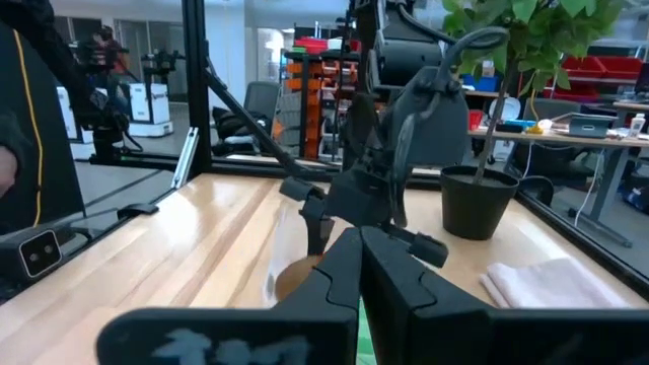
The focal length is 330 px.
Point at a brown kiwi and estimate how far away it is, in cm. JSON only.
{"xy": [289, 278], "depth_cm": 32.3}
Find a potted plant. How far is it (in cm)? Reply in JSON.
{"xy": [555, 26], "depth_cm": 36.6}
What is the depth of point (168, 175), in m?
0.75
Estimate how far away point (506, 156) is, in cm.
338.3
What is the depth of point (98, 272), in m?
0.39
